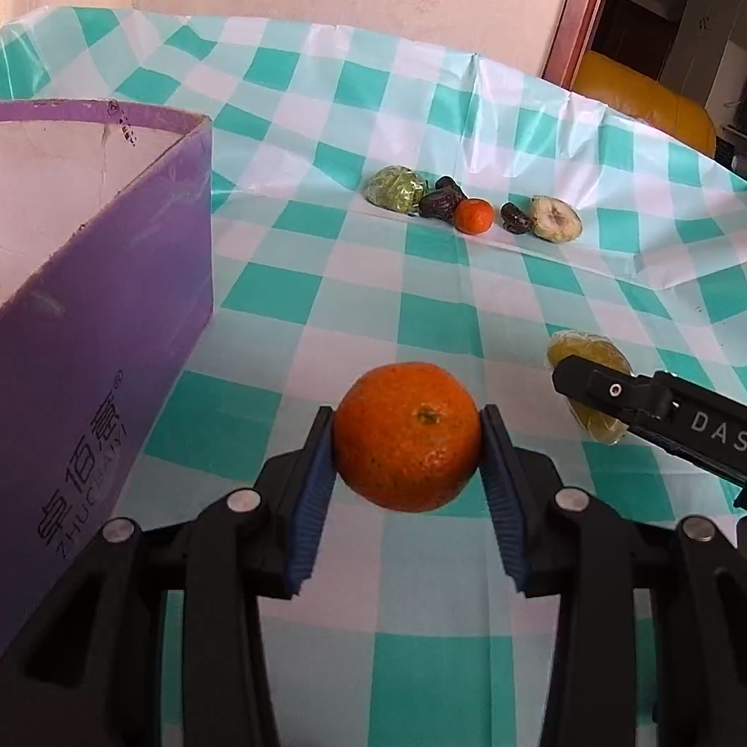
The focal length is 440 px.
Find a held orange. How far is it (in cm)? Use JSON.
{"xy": [407, 437], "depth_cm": 10.1}
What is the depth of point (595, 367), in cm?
17.4
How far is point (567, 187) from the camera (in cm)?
49.2
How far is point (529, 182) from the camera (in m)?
0.496
